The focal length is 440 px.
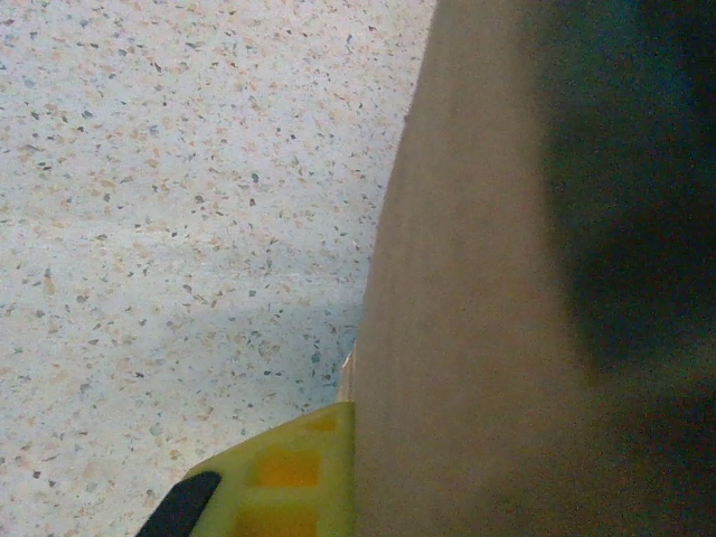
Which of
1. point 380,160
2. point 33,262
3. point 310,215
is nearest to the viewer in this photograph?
point 33,262

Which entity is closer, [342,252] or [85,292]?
[85,292]

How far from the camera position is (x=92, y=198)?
16.3 centimetres

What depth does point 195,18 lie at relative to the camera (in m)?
0.198

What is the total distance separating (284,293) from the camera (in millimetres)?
189

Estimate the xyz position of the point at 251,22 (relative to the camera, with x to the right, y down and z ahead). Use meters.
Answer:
(-0.052, -0.119, 0.211)

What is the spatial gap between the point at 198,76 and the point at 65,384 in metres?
0.136

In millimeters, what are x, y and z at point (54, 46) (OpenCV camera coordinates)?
(-119, -87, 169)

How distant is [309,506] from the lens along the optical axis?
63 mm

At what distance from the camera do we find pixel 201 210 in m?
0.181

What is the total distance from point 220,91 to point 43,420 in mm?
147

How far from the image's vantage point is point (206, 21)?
200 mm

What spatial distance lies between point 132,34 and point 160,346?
0.132m

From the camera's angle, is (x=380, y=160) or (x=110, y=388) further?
(x=380, y=160)

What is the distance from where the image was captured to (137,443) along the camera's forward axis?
0.503 ft

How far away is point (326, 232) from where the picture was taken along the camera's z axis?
0.672 feet

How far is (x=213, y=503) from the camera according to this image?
0.198ft

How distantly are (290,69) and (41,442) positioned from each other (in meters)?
0.186

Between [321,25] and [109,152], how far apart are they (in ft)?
0.425

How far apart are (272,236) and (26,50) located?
4.54 inches

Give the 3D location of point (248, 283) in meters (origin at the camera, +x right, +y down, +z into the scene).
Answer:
(-0.046, 0.007, 0.183)

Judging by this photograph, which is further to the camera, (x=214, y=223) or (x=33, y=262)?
(x=214, y=223)

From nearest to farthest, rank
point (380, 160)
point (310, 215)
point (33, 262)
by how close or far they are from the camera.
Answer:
point (33, 262) < point (310, 215) < point (380, 160)
